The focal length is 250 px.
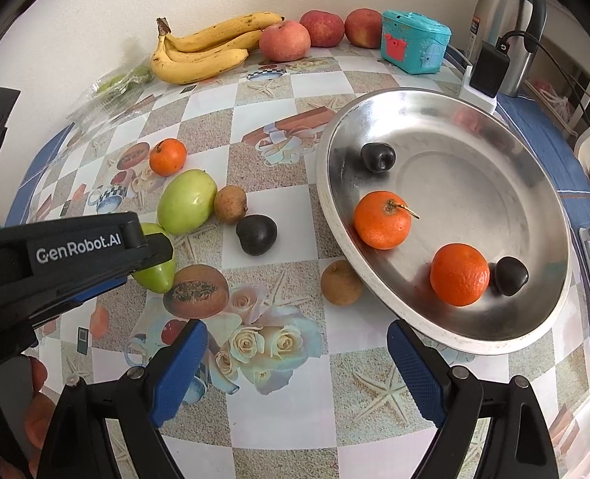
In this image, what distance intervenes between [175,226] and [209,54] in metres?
0.306

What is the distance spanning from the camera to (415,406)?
10.9cm

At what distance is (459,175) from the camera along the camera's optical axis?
17.5cm

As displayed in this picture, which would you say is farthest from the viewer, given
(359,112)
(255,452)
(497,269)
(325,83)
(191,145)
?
(325,83)

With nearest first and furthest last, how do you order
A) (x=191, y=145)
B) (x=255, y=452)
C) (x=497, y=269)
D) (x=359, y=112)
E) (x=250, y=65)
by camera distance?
(x=255, y=452) → (x=497, y=269) → (x=359, y=112) → (x=191, y=145) → (x=250, y=65)

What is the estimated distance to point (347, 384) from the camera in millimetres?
122

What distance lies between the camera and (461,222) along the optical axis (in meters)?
0.157

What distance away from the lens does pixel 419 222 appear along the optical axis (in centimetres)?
16.0

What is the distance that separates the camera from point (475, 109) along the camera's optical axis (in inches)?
6.69

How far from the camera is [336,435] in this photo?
0.354 ft

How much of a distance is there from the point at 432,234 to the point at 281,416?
0.512ft

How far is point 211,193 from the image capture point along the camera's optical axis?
0.162m

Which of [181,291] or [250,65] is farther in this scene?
[250,65]

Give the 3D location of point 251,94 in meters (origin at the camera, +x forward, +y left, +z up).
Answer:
(0.244, 0.049, 0.168)

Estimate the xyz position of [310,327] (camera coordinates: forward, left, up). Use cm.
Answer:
(13.9, -0.9, -5.2)

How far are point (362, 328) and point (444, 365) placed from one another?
69 mm

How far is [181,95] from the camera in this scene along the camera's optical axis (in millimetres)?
271

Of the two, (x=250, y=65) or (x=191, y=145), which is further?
(x=250, y=65)

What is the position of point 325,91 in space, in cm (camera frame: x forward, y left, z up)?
(23.4, -3.3, 16.4)

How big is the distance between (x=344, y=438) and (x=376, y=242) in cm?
12.0

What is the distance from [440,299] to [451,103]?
191mm

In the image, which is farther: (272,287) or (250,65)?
(250,65)

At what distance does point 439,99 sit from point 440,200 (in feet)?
0.364
